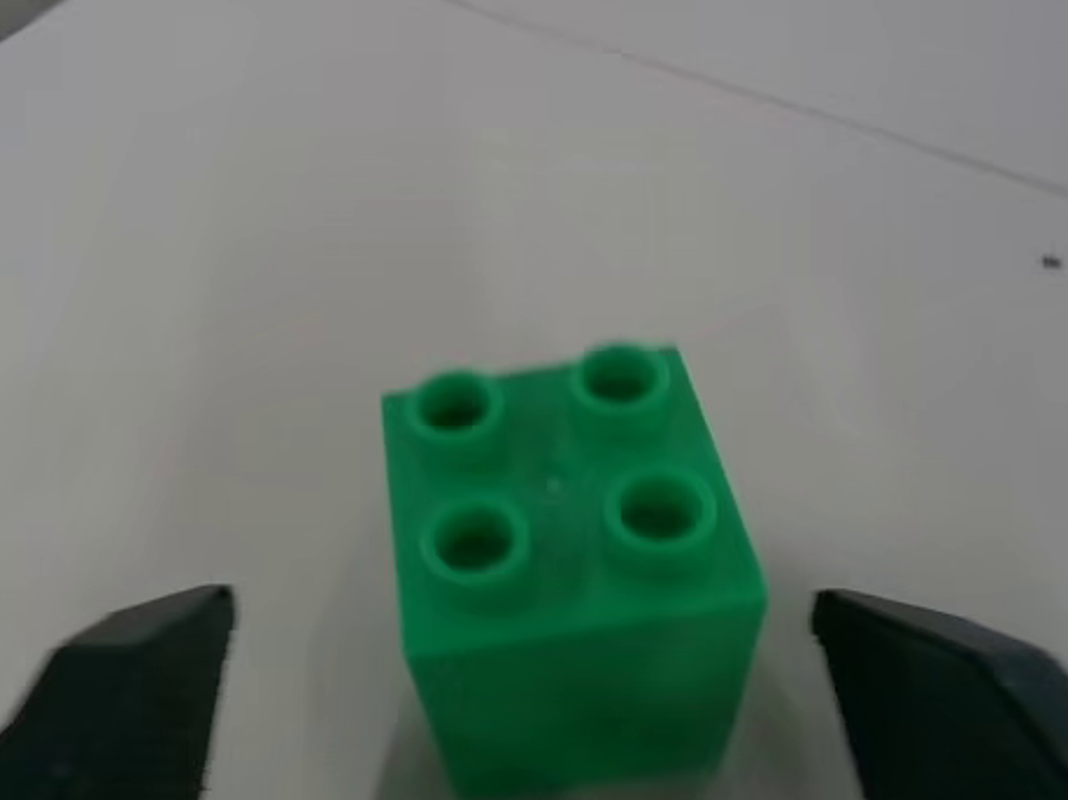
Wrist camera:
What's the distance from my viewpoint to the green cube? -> ~8.4cm.
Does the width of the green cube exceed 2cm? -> Yep.
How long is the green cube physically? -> ~4.8cm.
